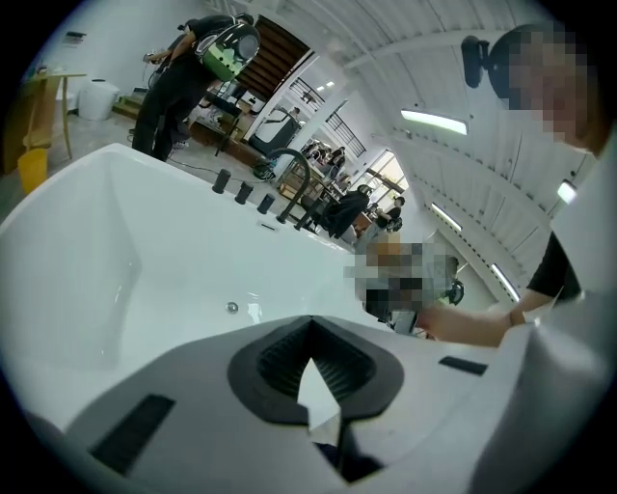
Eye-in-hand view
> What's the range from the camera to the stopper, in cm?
~64.6 centimetres
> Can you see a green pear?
no
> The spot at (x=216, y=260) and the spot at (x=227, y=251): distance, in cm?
~7.3 centimetres
